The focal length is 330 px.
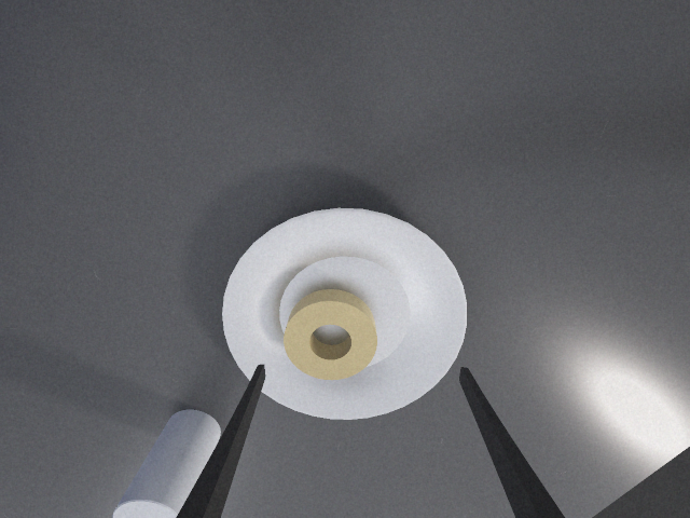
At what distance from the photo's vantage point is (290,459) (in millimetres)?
331

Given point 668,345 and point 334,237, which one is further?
point 668,345

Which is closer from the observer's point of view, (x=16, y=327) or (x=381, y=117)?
(x=381, y=117)

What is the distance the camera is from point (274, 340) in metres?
0.27

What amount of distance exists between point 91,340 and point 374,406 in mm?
245

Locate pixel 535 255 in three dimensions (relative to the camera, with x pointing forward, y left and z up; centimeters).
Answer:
(25.2, -14.4, 0.3)

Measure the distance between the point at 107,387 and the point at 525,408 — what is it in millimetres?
379

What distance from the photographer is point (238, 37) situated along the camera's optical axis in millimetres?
201

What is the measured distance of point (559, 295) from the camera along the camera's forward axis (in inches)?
10.40

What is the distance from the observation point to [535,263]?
254 mm

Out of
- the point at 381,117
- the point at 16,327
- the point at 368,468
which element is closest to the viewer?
the point at 381,117

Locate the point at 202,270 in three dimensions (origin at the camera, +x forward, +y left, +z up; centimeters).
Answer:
(25.7, 11.0, -0.9)

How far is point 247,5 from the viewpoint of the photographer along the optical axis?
195 millimetres

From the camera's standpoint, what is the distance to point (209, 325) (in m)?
0.28

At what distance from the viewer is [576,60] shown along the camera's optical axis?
0.674ft

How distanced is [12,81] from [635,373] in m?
0.52

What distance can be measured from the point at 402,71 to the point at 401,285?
0.477 feet
